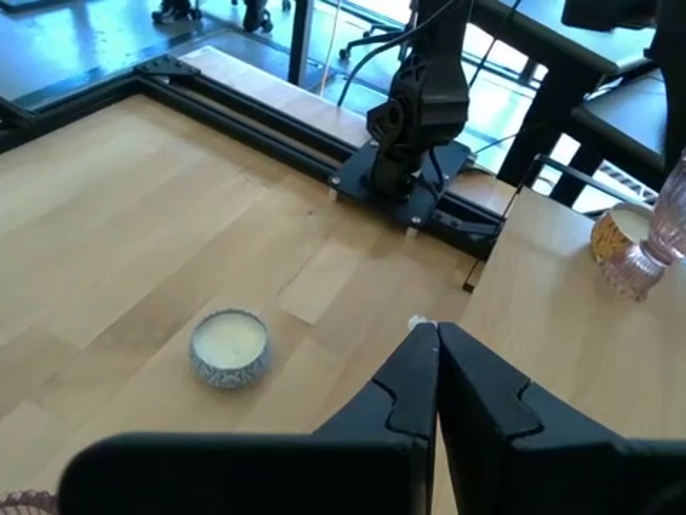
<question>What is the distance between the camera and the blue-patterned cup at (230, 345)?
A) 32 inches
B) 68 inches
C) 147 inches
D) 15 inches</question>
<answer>D</answer>
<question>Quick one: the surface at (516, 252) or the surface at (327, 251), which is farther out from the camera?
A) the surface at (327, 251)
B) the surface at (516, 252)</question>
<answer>A</answer>
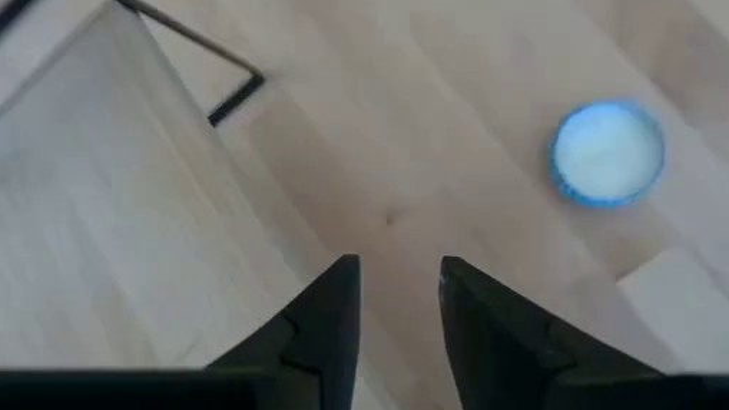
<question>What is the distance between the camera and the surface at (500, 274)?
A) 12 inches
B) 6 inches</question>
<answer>A</answer>
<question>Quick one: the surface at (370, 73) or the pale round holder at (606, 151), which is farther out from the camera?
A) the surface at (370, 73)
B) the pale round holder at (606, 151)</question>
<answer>A</answer>
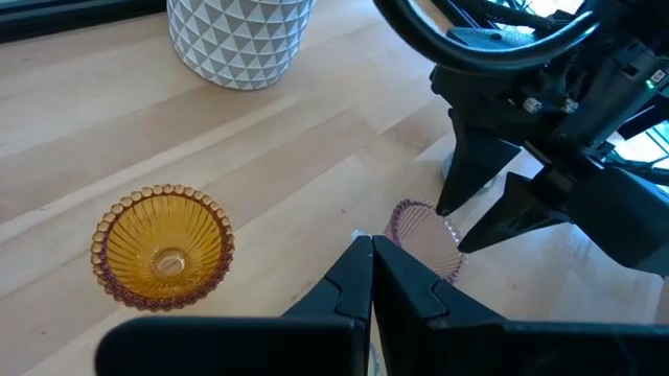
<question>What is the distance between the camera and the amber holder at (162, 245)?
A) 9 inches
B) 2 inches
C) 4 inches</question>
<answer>A</answer>
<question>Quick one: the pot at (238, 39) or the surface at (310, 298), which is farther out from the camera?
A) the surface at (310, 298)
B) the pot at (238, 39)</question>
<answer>B</answer>
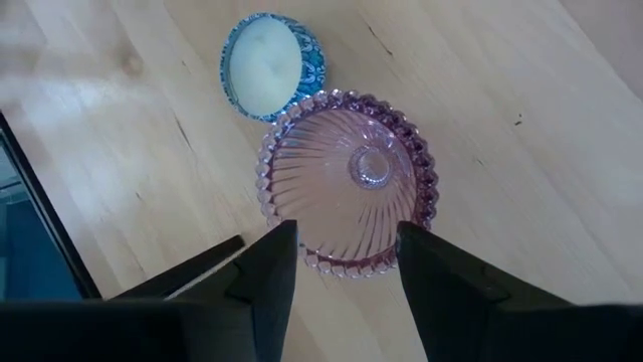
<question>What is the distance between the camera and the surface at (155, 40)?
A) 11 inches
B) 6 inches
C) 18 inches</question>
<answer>A</answer>
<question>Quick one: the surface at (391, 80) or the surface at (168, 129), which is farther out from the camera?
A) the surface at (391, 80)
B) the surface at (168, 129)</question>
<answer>B</answer>
